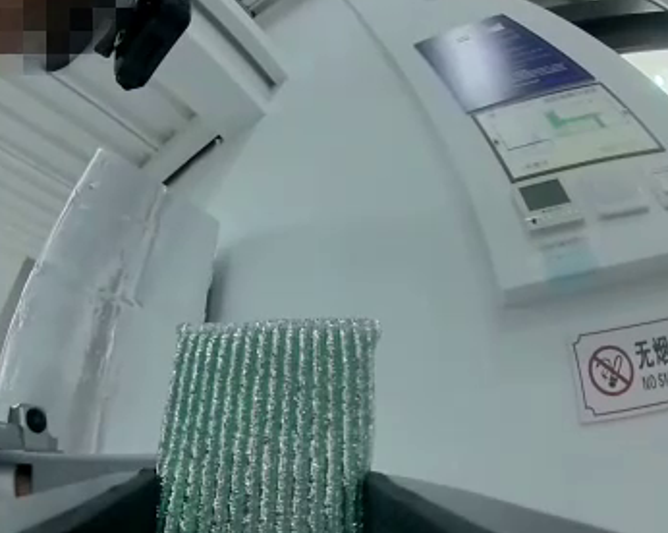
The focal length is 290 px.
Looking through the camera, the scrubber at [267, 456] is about 7.4 centimeters away.
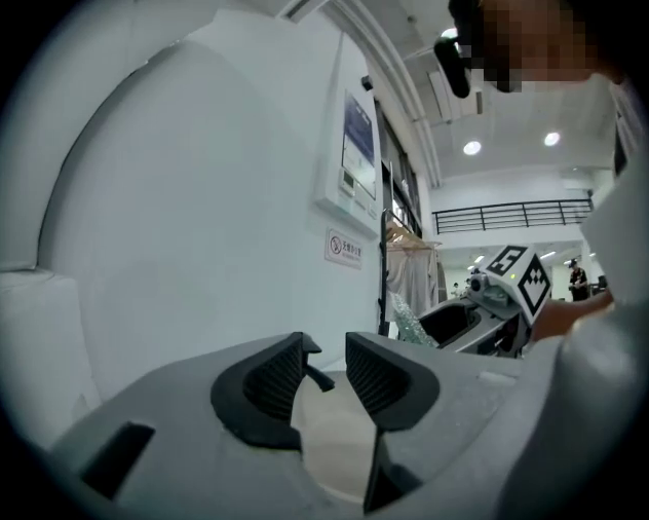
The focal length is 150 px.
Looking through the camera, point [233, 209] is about 29.9 centimeters away.
